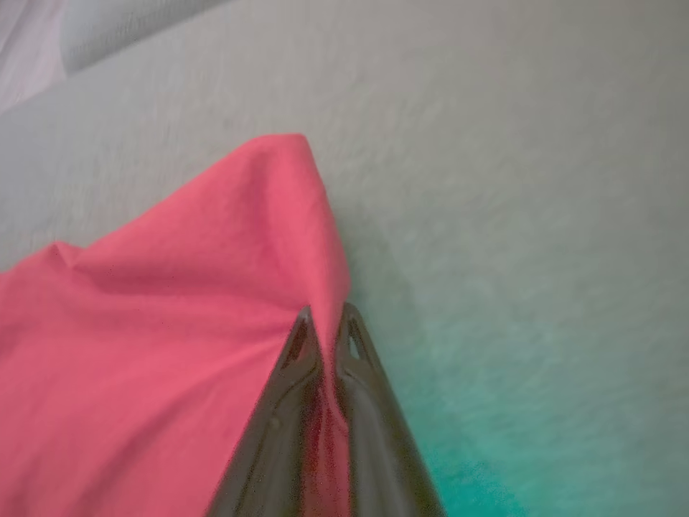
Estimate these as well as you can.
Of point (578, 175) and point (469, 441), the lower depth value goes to point (469, 441).
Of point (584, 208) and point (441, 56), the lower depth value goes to point (584, 208).
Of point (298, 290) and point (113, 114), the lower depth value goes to point (298, 290).
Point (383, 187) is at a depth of 14.6 centimeters.
